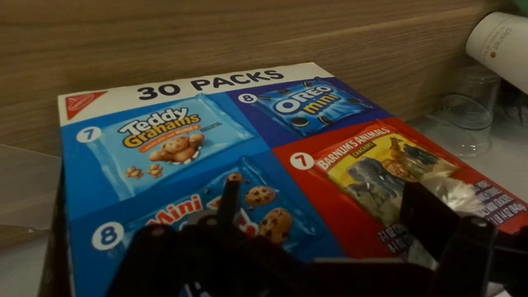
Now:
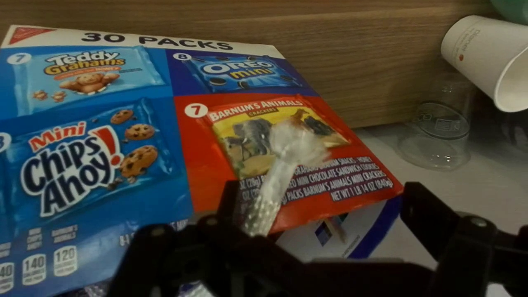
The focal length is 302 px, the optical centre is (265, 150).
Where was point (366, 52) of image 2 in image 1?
[406, 56]
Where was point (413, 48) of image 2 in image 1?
[445, 48]
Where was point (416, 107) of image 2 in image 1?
[439, 100]
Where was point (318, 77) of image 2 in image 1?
[362, 85]
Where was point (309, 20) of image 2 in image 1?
[362, 31]
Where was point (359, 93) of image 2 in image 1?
[396, 94]
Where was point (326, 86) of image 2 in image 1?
[369, 92]
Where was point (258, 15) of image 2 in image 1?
[317, 32]
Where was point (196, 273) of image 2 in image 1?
on the gripper
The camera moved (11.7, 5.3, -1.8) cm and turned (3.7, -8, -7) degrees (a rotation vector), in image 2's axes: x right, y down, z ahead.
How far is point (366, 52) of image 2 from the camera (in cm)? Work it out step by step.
Same point in image 1: (406, 56)
Lens distortion: small
Without the rotation = (406, 56) rotated by (-3.7, 8, 7) degrees = (469, 92)
Parallax in x = 469 - 366 = 103 px
Pixels from centre = 469 - 265 = 204 px
Depth = (focal length * move right - pixels from centre * move ahead) / parallax = (302 * 11.7 - 204 * (-1.8)) / 103 = (3533.4 - (-367.2)) / 103 = 3900.6 / 103 = 37.9 cm
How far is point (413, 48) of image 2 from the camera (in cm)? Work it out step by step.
Same point in image 1: (445, 48)
Lens distortion: small
Without the rotation = (445, 48) rotated by (-3.7, 8, 7) degrees = (515, 87)
Parallax in x = 515 - 413 = 102 px
Pixels from centre = 515 - 265 = 250 px
Depth = (focal length * move right - pixels from centre * move ahead) / parallax = (302 * 11.7 - 250 * (-1.8)) / 102 = (3533.4 - (-450)) / 102 = 3983.4 / 102 = 39.1 cm
